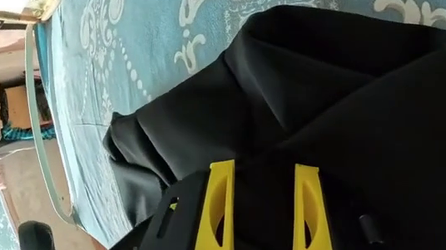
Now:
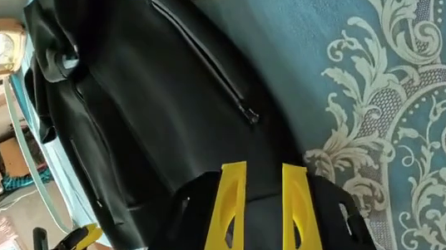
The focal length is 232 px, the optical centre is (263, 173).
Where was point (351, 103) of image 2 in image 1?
out of view
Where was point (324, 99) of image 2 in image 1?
out of view
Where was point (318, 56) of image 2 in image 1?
out of view
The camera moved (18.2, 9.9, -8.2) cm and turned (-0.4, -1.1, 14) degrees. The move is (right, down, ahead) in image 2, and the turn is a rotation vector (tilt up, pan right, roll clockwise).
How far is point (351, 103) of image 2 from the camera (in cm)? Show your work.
Match in image 1: out of view, so can't triangulate
Depth by eye ≈ 18.4 cm
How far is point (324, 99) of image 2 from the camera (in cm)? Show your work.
Match in image 1: out of view, so can't triangulate
Depth by eye ≈ 19.4 cm
